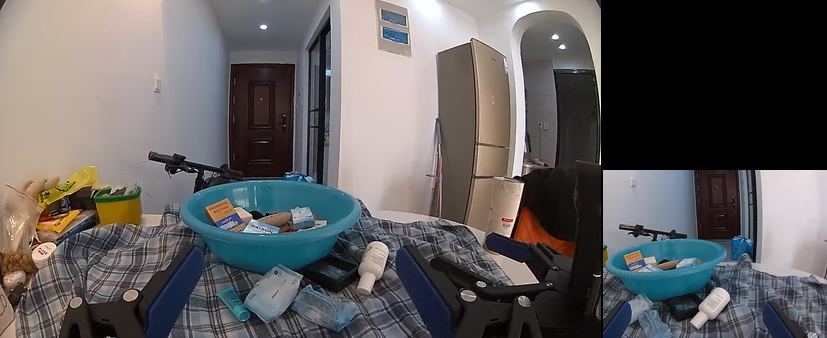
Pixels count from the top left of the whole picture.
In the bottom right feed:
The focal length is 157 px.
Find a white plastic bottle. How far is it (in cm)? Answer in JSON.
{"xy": [711, 307], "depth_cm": 27.2}
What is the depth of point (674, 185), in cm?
253.2
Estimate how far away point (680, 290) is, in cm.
34.6
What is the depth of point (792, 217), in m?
1.38
